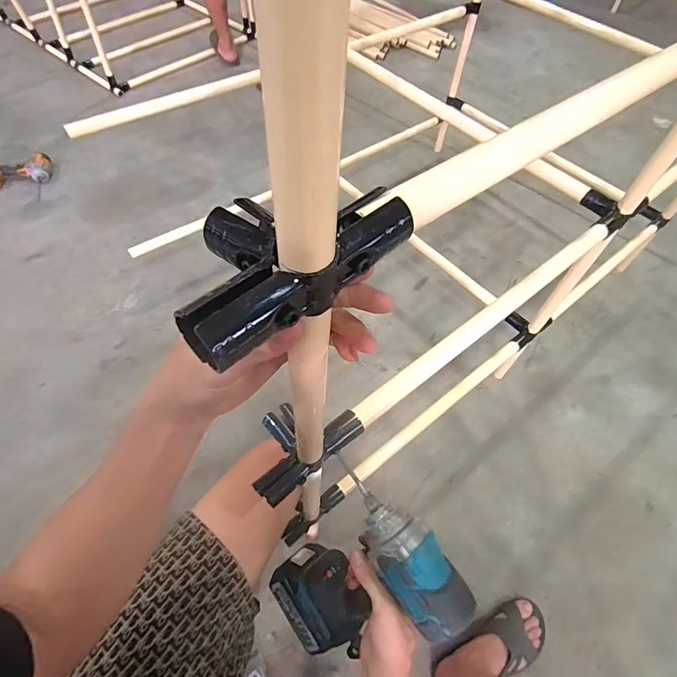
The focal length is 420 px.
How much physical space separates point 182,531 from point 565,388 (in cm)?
105.3

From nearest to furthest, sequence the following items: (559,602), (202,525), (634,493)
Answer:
1. (202,525)
2. (559,602)
3. (634,493)

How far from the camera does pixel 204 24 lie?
2.014m

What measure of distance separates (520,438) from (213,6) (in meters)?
2.124

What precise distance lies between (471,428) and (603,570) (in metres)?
0.387

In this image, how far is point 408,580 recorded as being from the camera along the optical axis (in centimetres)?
40.3

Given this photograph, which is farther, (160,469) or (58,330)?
(58,330)

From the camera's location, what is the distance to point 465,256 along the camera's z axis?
4.592 ft

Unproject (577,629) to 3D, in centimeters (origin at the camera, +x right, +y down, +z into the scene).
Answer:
(47.4, 57.7, 83.2)

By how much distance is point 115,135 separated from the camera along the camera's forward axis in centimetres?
161.7

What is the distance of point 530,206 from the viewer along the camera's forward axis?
1.573 metres

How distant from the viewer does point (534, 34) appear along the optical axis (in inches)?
86.34

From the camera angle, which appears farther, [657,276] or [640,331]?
[657,276]

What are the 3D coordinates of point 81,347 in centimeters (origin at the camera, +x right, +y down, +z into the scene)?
(-69.4, 2.5, 113.2)

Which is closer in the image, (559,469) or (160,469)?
(160,469)

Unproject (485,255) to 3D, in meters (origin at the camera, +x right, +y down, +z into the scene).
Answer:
(0.495, -0.277, 1.410)

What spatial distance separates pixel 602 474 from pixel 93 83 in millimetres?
2314

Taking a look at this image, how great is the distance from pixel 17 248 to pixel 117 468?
128.7 cm

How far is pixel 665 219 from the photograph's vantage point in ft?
3.921

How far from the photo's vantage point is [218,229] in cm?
23.3

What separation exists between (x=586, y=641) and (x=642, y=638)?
0.123m

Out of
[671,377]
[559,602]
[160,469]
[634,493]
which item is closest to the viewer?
[160,469]

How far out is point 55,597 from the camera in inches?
11.72
